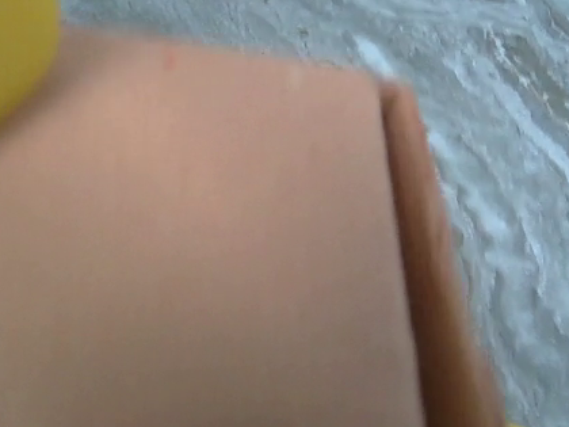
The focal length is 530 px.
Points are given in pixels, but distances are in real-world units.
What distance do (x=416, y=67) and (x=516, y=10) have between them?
106mm

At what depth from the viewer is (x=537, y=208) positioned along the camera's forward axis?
19.3cm

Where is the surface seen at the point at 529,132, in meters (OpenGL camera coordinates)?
(0.102, 0.034, -0.222)

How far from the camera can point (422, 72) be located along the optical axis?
0.774 ft

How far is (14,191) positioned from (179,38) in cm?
19.9

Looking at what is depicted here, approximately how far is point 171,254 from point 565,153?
222 mm

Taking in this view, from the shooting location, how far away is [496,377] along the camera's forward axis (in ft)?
0.476

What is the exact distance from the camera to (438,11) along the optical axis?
27.8 centimetres

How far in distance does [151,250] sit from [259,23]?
220 mm

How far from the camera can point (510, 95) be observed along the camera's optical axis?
0.238m

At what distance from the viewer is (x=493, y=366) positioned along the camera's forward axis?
147mm

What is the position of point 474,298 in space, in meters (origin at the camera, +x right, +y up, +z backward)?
(0.057, -0.025, -0.161)

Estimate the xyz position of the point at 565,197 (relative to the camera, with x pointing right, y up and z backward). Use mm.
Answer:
(105, 6, -200)

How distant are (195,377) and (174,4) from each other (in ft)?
0.757

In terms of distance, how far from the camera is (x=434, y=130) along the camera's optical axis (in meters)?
0.210

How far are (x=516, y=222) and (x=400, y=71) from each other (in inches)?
3.42

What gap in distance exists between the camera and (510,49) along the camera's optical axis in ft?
0.873

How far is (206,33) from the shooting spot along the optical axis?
0.732ft
